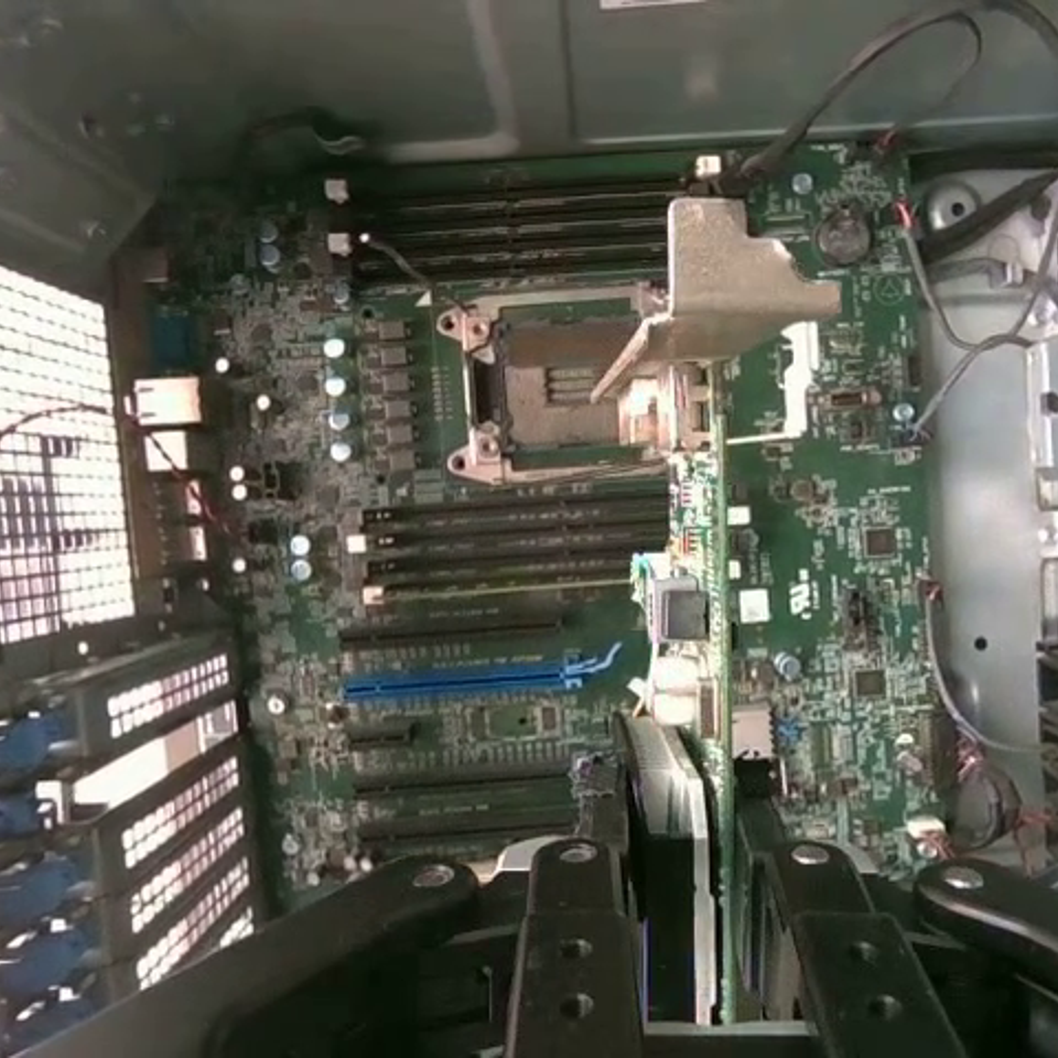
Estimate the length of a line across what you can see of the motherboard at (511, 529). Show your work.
Real size ~ 28.4 cm
Opposite edges: (222, 546), (922, 505)
Size in the image = sqrt((922 - 222)**2 + (546 - 505)**2) = 701 px
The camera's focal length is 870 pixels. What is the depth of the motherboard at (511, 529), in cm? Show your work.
Distance from the camera = focal length * real size / size in the image = 870 * 28.4 / 701 = 35.2 cm
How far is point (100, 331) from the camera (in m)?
0.305
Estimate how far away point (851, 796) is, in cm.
36.1
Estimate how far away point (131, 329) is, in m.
0.323
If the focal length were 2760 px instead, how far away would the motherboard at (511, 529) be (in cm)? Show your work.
Distance from the camera = focal length * real size / size in the image = 2760 * 28.4 / 701 = 111.8 cm
